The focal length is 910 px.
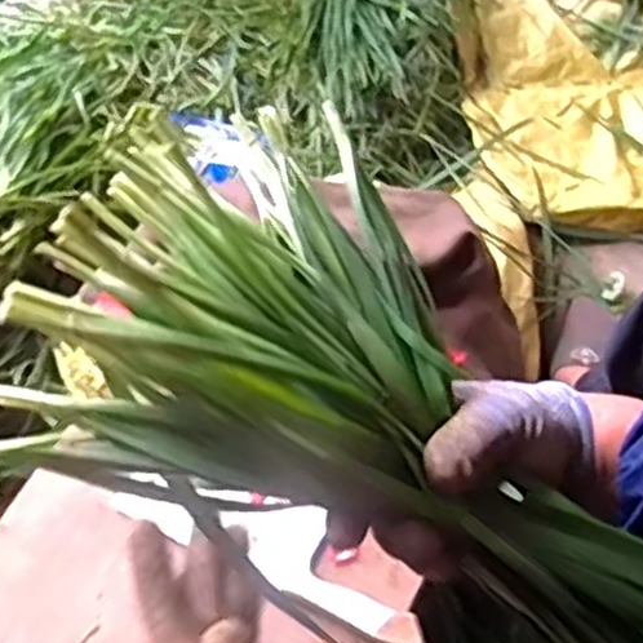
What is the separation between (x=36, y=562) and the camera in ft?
2.59

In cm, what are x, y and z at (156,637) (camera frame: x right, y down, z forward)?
(-7.9, 15.5, 46.7)

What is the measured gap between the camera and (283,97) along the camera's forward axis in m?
1.32

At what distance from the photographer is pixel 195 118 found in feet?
4.42

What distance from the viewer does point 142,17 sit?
144.6 cm

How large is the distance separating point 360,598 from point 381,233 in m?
0.34

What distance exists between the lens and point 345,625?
678 mm

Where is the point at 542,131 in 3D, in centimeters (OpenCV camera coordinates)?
(30.0, -25.8, 120.3)

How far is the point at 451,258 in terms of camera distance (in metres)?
0.83

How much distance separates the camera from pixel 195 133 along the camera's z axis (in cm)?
132.3

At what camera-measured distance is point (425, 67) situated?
125.0 centimetres

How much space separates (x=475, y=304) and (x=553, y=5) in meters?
0.71

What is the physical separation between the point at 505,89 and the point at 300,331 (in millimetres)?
947

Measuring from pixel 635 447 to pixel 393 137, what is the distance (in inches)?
33.65

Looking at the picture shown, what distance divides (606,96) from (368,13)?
35.7 cm

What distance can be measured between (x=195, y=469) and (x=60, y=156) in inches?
32.85

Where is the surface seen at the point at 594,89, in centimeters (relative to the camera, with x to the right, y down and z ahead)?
(38.3, -32.5, 123.5)

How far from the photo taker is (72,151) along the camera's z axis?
1203 mm
